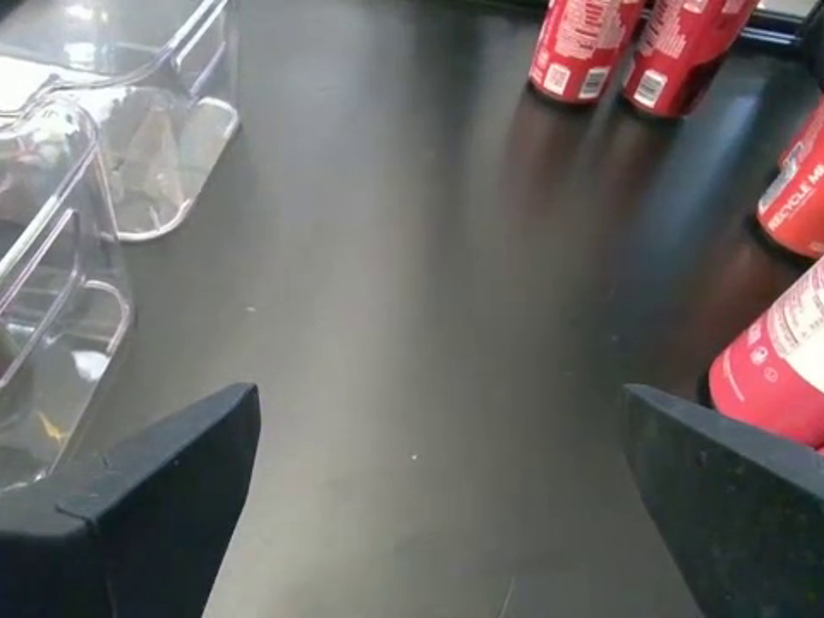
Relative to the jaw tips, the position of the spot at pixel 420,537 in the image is lower.
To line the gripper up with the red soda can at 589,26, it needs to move 123 mm to the right.
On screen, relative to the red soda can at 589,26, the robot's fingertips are lower.
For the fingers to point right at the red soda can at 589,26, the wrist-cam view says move up.
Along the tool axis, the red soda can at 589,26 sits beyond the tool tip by 338 mm.
